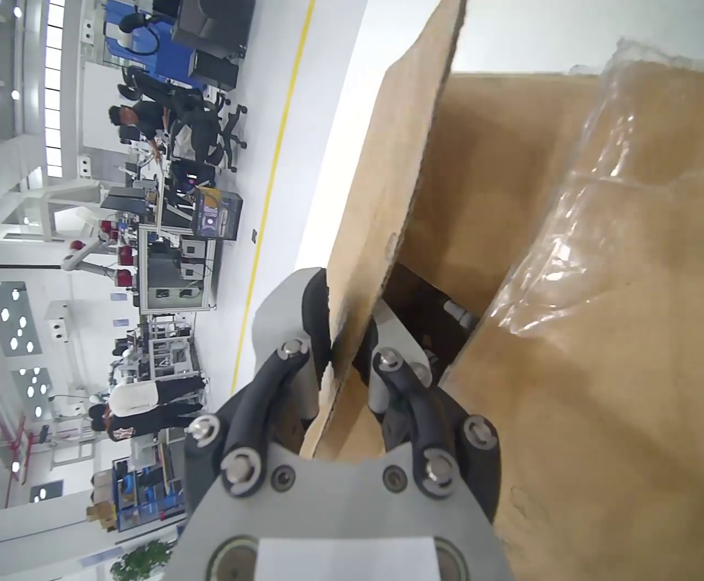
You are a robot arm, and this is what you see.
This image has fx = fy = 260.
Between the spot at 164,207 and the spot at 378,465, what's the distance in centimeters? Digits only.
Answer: 335.0
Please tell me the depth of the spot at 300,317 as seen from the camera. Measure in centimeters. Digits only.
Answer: 10.2
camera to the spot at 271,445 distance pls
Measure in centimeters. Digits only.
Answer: 6.6
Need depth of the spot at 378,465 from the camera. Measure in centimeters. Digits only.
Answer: 6.2
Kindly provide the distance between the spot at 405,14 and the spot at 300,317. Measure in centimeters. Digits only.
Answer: 47.6
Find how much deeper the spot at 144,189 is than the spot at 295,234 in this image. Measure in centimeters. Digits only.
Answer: 116.7
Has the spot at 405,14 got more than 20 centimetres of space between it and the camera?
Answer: yes
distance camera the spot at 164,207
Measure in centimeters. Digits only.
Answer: 267.6
